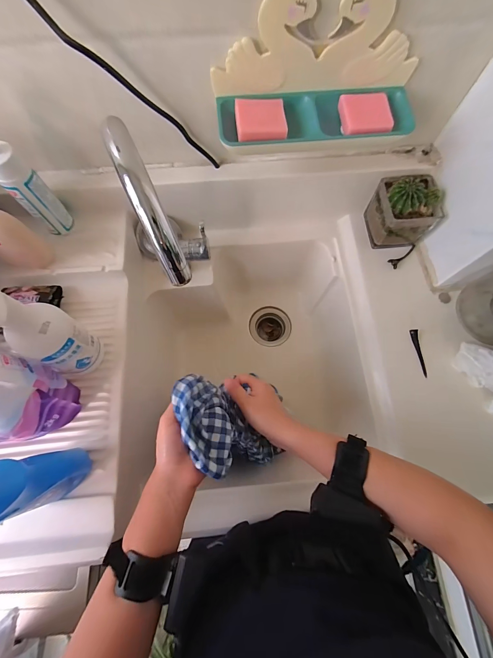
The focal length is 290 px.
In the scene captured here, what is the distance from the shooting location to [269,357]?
2.574ft

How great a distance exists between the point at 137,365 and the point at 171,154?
1.408ft

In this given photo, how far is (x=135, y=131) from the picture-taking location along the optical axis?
1.482 feet

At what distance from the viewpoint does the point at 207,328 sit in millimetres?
751

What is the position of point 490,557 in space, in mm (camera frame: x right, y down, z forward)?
(211, 197, 252)

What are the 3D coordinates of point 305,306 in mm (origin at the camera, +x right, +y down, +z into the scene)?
(150, -58, 746)

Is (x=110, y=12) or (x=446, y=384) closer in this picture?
(x=110, y=12)

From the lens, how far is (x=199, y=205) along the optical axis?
1.833 feet

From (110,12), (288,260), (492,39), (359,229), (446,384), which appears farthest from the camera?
(288,260)

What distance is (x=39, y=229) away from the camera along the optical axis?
0.528m

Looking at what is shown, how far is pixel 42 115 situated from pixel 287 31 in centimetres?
35.1

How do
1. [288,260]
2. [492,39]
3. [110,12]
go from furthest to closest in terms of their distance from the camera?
[288,260] > [492,39] > [110,12]

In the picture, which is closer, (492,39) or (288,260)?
(492,39)

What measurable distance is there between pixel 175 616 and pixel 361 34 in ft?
2.214

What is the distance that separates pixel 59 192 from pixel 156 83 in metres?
0.246

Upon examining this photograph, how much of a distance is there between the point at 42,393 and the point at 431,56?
2.279 feet

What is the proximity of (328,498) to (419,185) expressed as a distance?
50.5cm

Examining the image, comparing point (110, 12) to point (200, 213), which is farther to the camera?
point (200, 213)

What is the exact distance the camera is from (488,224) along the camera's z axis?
451 millimetres

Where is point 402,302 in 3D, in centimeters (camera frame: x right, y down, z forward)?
(29.4, -5.0, 55.1)

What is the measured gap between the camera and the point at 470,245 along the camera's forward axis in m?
0.486

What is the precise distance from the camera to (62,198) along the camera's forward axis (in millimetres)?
507

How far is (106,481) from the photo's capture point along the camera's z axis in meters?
0.415
